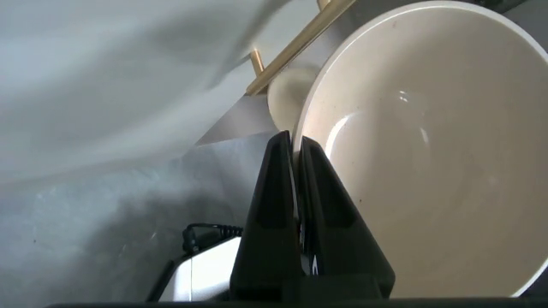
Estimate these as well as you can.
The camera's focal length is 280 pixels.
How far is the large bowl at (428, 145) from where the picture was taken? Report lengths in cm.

Roughly 16.2 cm from the viewpoint.

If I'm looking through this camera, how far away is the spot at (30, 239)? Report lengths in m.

The depth is 0.570 m.

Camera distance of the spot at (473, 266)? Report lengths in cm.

That's 14.0 cm.

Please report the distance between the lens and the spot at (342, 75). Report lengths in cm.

I'd estimate 13.1 cm.

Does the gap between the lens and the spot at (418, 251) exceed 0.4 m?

no

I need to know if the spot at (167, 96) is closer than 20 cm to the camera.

no

